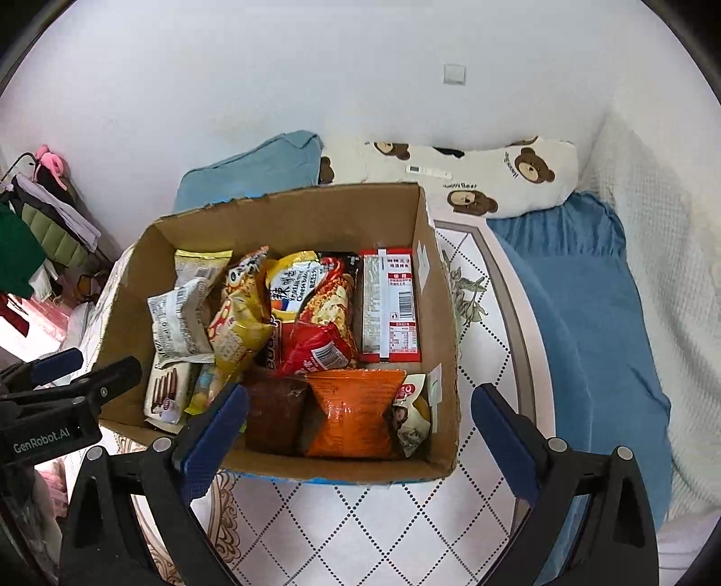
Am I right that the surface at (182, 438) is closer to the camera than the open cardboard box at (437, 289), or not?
yes
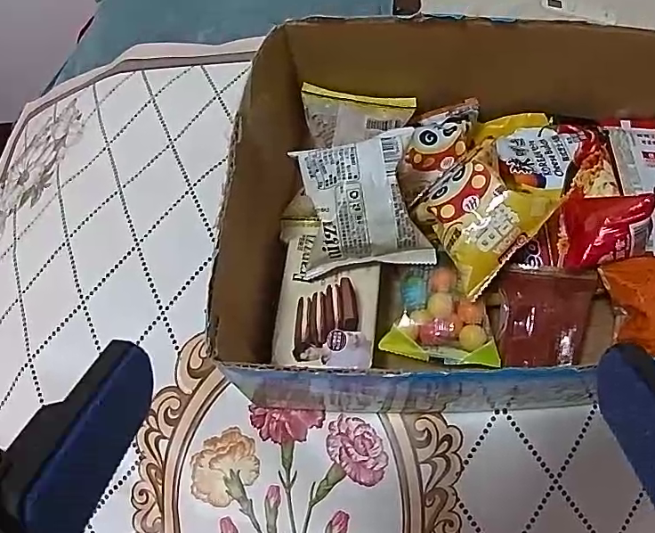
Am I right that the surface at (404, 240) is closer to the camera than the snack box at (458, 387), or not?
no
